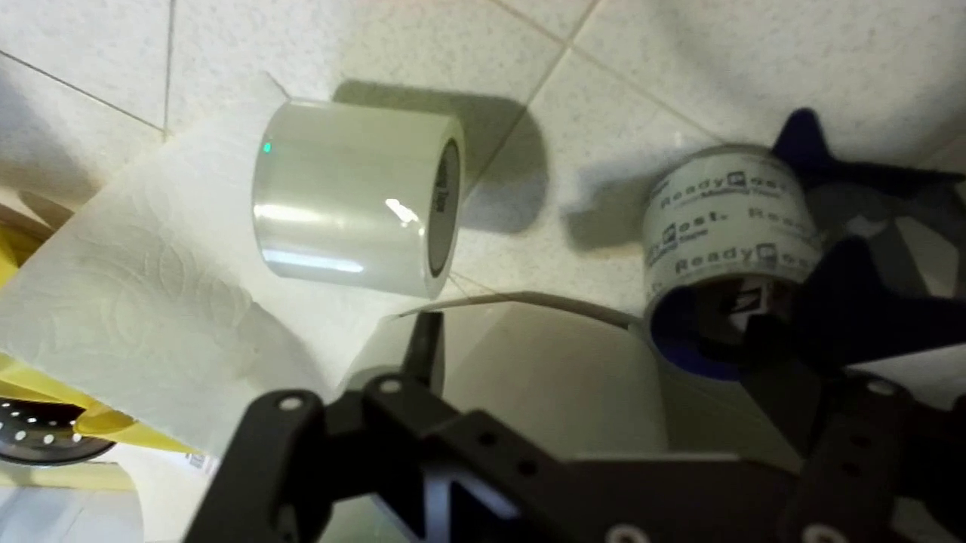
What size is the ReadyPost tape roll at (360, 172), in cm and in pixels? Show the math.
True size ≈ 6.6 cm
Edges: (254, 180), (458, 210)
Size in pixels = √((458 − 254)² + (210 − 180)²) = 206 px
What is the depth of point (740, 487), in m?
0.089
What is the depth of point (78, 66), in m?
0.194
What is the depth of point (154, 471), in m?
0.474
